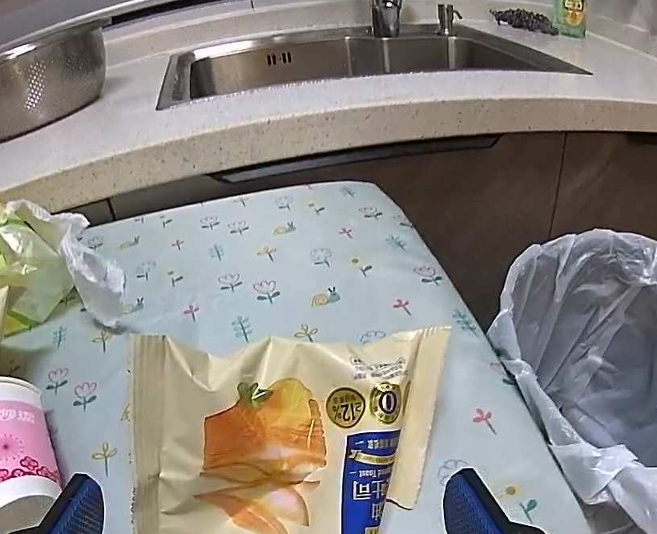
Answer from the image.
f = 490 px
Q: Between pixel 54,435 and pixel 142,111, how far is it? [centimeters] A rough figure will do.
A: approximately 39cm
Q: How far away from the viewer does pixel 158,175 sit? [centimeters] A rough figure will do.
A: approximately 43cm
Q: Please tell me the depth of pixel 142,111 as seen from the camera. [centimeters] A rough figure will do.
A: approximately 52cm
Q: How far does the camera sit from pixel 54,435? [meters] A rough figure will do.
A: approximately 0.24m
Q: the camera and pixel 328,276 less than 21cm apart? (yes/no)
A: no
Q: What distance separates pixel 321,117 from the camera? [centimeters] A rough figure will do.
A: approximately 44cm
